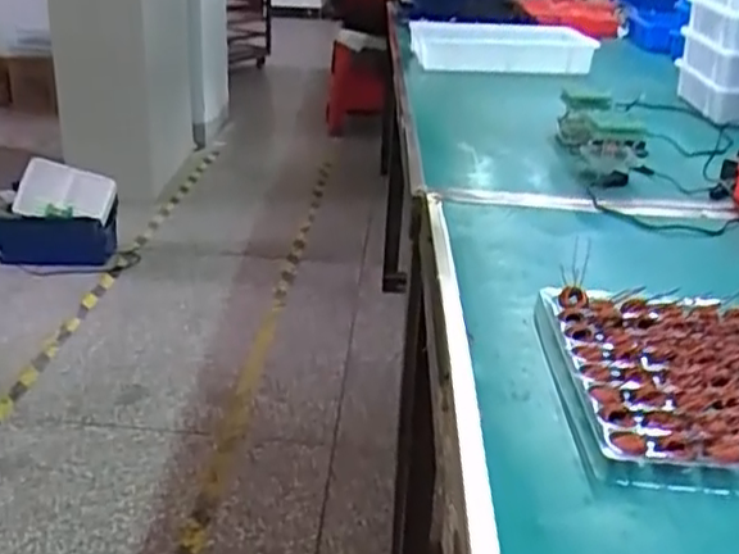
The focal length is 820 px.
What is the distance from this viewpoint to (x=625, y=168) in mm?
1228

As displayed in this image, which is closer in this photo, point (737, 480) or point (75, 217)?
point (737, 480)

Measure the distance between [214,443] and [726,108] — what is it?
4.091ft

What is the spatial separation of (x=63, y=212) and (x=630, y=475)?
2.089 m

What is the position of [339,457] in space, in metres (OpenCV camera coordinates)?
(-0.064, 0.381, 1.739)

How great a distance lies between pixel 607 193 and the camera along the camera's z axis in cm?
118.3

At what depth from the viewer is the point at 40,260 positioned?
7.773 feet

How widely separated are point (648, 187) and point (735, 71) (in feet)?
1.662

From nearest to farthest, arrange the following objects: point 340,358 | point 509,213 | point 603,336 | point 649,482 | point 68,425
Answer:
point 649,482, point 603,336, point 509,213, point 68,425, point 340,358

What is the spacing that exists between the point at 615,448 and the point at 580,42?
5.166 feet

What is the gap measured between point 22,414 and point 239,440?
1.555 ft

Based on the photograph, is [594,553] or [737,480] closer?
[594,553]

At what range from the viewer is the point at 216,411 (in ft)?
6.074

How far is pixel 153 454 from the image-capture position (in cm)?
168.9

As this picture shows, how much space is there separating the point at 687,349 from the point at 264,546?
0.999 metres

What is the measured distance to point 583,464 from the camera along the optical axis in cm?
59.1

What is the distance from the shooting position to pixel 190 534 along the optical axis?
5.014ft

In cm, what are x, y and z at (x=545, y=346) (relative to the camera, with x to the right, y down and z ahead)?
(15.6, 6.2, 73.4)

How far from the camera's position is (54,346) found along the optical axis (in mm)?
2002

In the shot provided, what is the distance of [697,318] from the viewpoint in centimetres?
77.2

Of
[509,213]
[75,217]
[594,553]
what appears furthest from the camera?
[75,217]

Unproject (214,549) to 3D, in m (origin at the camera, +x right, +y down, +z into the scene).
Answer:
(-0.284, 0.501, 1.507)
